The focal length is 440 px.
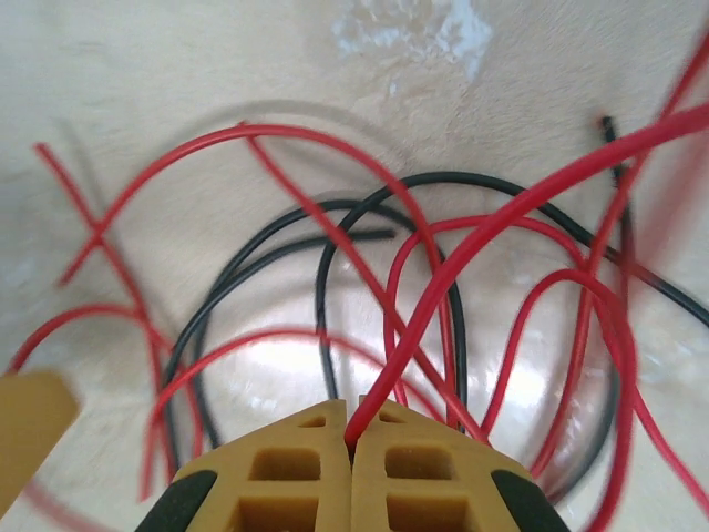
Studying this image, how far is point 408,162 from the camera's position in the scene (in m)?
0.125

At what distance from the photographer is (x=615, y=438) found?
5.29 inches

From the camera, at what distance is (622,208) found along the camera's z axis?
11.7cm

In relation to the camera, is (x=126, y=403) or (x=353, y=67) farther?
(x=126, y=403)

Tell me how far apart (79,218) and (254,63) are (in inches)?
3.26

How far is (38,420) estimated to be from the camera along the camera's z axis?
11.4cm

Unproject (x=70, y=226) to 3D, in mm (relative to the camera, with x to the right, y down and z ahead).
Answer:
(-99, -13, 152)

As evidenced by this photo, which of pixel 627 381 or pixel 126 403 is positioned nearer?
pixel 627 381

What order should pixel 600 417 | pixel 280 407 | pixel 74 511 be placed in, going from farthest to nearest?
1. pixel 74 511
2. pixel 280 407
3. pixel 600 417

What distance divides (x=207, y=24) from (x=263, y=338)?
0.323 ft

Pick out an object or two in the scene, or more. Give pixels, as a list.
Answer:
- long red wire (465,277)

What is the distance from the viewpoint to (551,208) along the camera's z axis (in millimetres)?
118

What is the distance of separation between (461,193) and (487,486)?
83 mm

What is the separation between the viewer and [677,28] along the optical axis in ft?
0.344

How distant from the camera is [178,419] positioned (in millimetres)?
165

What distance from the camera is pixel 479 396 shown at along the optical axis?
0.139m

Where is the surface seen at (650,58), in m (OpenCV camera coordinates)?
(0.074, -0.051, 0.107)

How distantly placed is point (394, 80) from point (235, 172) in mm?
55
